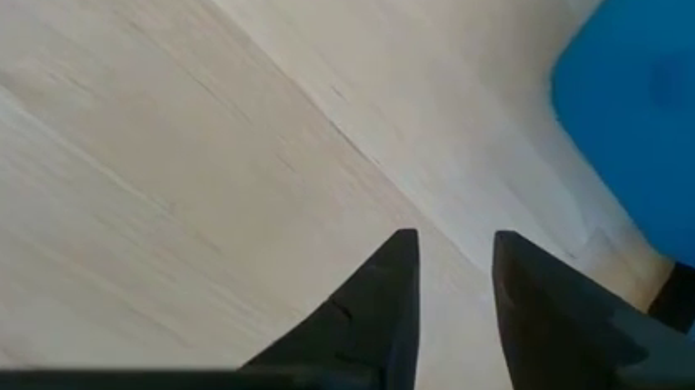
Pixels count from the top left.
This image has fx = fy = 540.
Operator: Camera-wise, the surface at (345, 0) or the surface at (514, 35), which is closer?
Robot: The surface at (345, 0).
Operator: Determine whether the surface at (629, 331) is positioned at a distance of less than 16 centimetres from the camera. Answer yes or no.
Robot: Yes.
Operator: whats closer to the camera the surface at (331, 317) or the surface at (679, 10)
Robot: The surface at (331, 317).
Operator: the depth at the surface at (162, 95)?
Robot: 13.9 centimetres.
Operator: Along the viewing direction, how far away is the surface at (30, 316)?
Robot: 13.6 centimetres.
